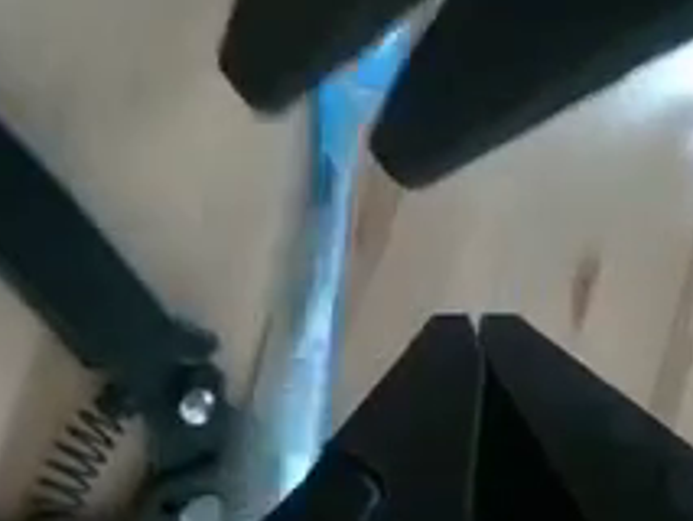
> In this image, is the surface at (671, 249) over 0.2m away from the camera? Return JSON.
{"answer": true}
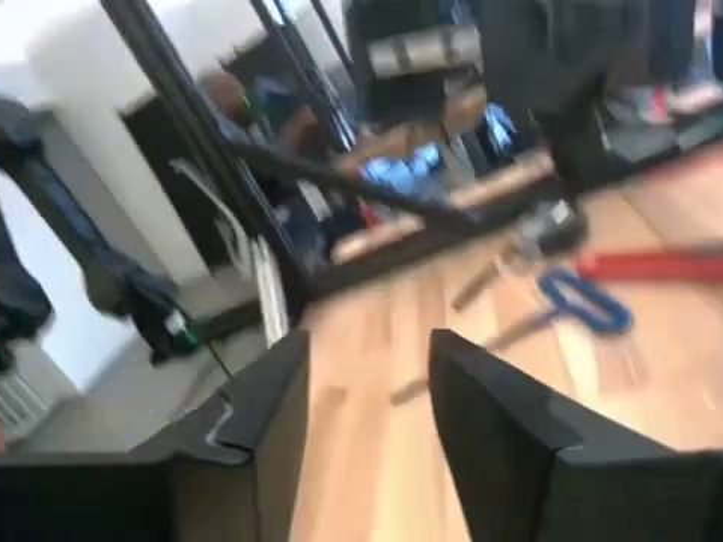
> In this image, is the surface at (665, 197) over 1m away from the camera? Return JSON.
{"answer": false}
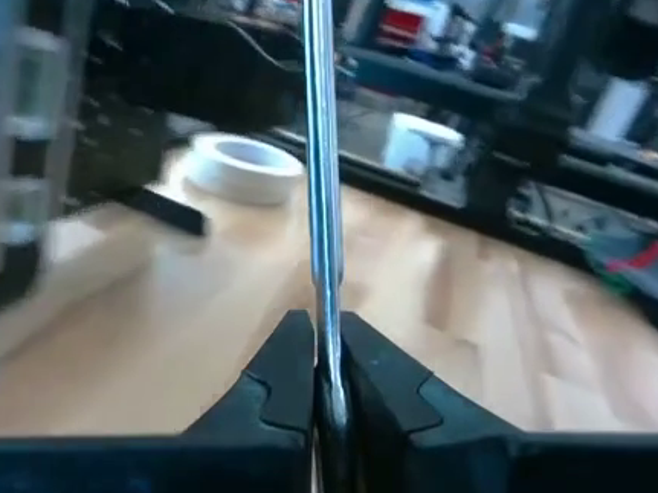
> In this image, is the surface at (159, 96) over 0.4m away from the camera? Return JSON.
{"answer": false}
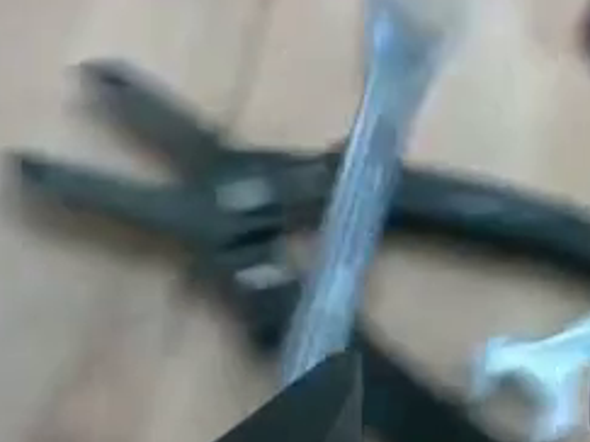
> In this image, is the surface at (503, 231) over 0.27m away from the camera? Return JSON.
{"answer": false}
